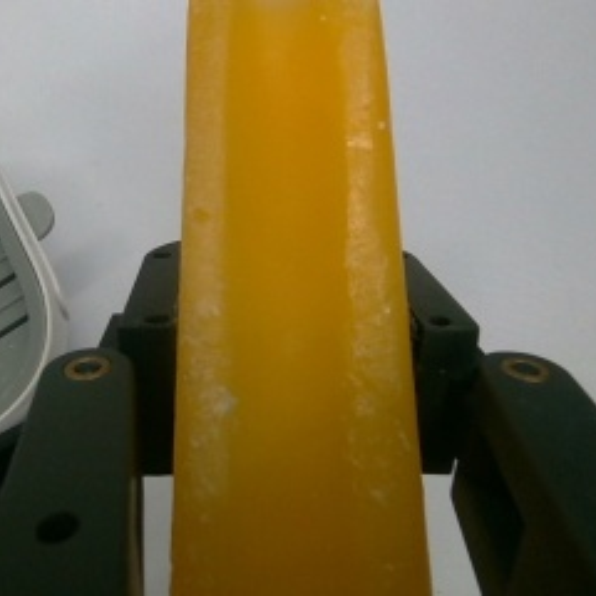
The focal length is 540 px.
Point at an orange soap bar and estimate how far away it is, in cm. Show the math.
Pixel: (296, 448)
Edge pixels: (180, 297), (403, 297)
Size in pixels = 403 - 180 = 223 px
True size: about 3.1 cm
Depth = focal length * true size / size in pixels = 540 * 3.1 / 223 = 7.5 cm
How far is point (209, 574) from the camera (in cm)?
6.6
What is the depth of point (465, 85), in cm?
27.7
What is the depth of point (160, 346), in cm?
8.3
